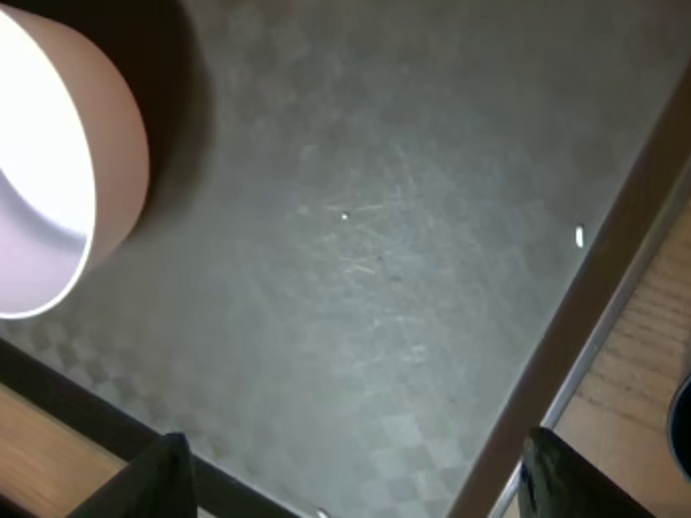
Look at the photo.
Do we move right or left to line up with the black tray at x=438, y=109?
right

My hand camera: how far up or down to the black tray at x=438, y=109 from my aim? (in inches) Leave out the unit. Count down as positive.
-0.9

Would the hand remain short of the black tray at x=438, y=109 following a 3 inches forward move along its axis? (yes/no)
yes

